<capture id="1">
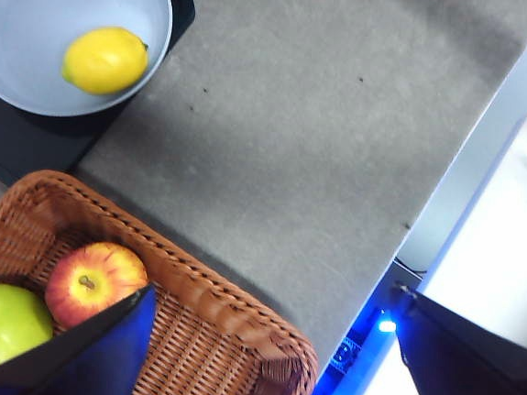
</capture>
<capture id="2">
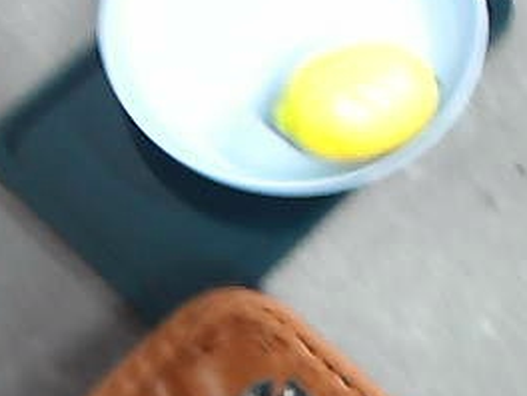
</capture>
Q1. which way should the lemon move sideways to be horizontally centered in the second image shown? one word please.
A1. Left

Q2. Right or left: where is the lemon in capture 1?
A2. Left

